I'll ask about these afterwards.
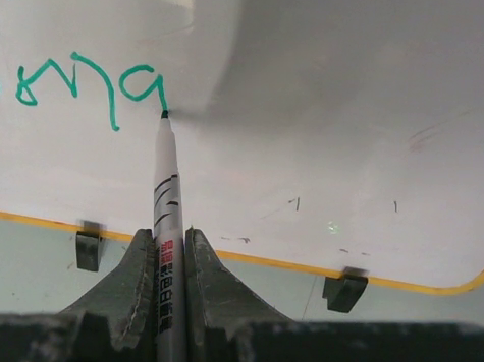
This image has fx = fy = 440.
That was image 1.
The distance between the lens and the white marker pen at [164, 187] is 148 mm.
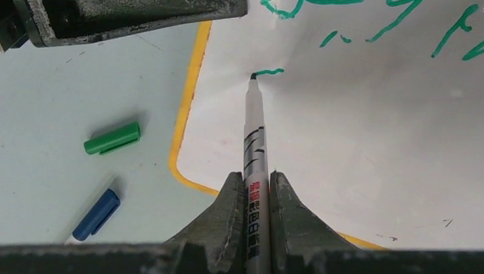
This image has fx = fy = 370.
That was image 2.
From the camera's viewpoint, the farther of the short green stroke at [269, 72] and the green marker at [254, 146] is the short green stroke.
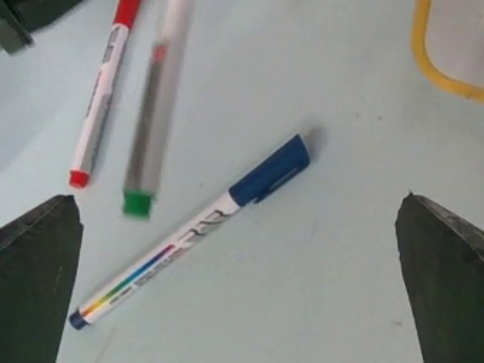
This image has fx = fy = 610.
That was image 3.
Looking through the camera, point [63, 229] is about 136 mm away.
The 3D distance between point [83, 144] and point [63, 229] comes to 207 mm.
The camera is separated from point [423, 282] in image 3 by 127 mm.
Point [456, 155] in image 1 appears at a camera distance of 198 mm.
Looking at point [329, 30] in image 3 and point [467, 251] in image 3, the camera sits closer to point [467, 251] in image 3.
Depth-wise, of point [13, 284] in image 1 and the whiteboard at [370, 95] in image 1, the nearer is the whiteboard at [370, 95] in image 1.
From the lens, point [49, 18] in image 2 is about 143 mm away.
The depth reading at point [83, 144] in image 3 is 335 mm.
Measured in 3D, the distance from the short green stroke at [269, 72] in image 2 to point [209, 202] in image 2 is 137 mm.
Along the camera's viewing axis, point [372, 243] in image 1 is 240 mm out.
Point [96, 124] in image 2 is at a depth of 284 mm.
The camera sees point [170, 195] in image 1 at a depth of 145 mm.
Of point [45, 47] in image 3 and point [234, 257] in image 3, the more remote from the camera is point [45, 47] in image 3.
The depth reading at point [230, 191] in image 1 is 219 mm.
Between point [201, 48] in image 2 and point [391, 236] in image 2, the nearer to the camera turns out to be point [201, 48] in image 2.
